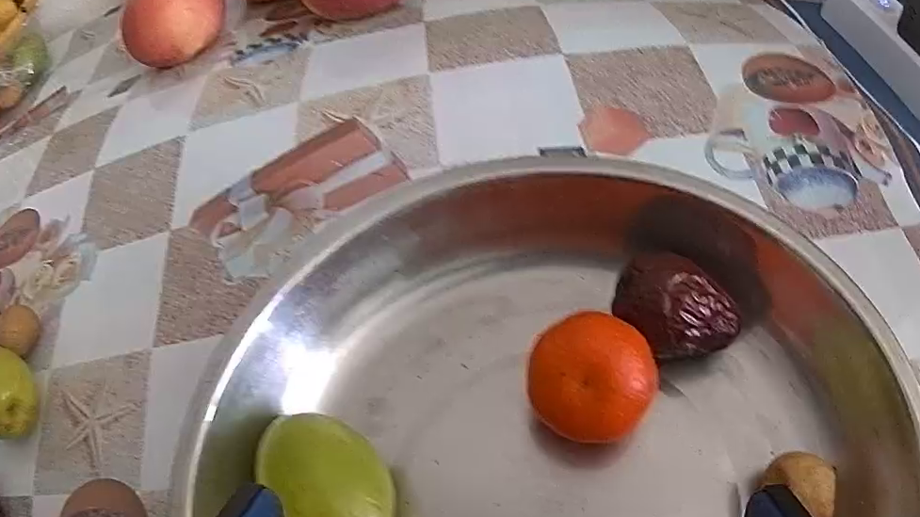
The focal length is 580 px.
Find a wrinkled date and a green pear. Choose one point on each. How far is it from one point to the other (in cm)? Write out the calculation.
Wrinkled date: pixel (682, 312), depth ~ 17.6 cm
Green pear: pixel (12, 384), depth ~ 17.6 cm
Gap in the image plane ~ 26.5 cm
Depth gap = 17.6 - 17.6 = 0.0 cm
Straight-line distance = sqrt(gap in the image plane**2 + depth gap**2) = sqrt(26.5**2 + 0.0**2) = 26.5 cm
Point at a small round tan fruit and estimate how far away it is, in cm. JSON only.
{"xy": [802, 473], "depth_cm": 15.5}
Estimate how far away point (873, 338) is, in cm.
16.1
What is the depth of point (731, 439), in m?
0.182
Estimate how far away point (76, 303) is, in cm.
22.4
